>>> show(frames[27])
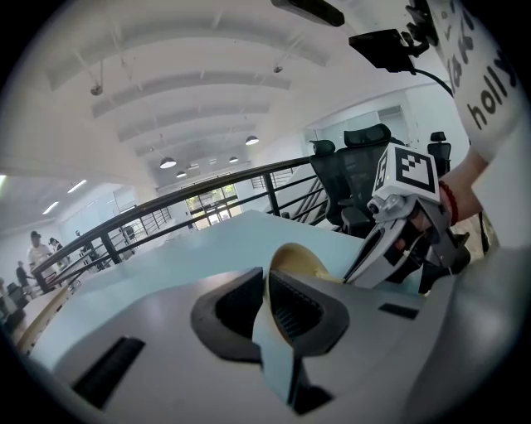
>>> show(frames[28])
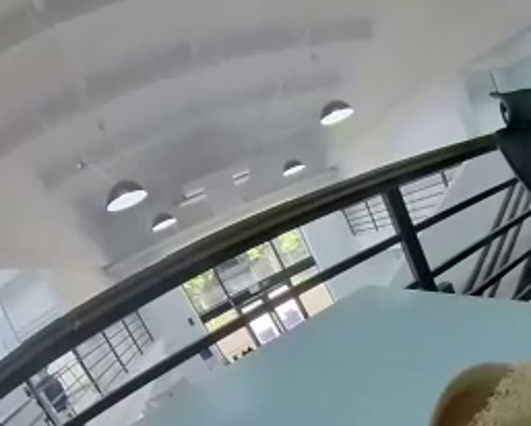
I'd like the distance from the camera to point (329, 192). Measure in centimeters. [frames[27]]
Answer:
About 95.6 cm.
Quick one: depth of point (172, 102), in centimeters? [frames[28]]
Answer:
About 465.1 cm.
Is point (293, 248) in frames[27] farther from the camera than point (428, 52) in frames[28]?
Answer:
Nope.
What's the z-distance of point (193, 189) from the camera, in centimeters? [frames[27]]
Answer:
About 70.9 cm.
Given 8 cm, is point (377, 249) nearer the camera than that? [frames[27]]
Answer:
Nope.
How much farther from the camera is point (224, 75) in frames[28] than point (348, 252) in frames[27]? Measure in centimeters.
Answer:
434.0 cm.
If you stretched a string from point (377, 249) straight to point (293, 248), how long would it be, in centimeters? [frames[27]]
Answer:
About 10.2 cm.
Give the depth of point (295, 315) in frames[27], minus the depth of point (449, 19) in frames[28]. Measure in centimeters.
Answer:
-333.1 cm.
